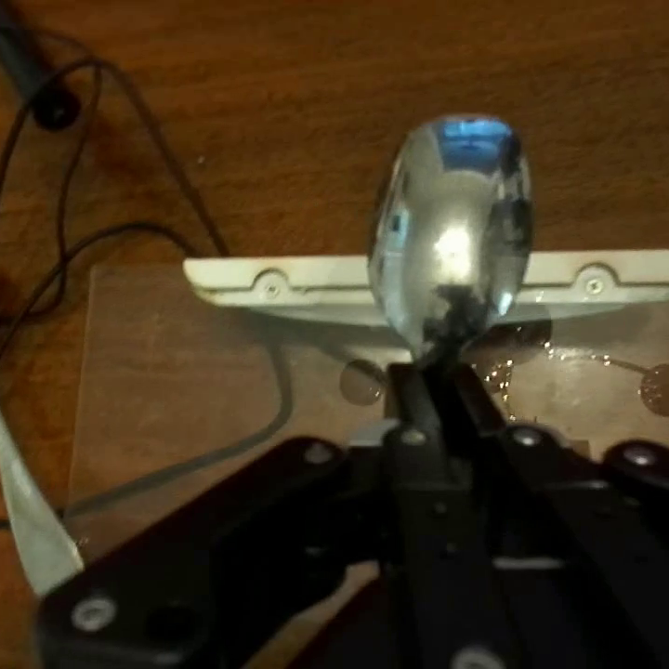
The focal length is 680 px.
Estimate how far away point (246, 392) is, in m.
0.301
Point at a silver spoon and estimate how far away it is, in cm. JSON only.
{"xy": [452, 232], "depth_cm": 15.1}
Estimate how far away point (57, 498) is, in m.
0.307
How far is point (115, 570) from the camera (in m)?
0.091
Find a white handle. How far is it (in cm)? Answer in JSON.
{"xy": [312, 269], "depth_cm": 26.5}
